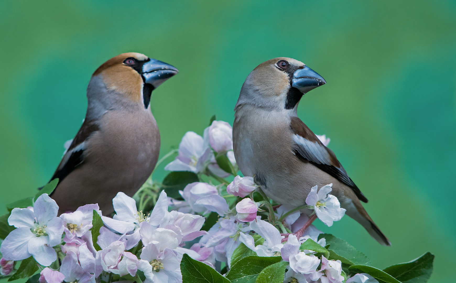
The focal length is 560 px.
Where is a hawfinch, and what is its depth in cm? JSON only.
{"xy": [290, 141], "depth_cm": 34.4}
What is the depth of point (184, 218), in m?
0.300
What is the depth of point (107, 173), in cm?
38.6
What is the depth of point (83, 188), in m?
0.393
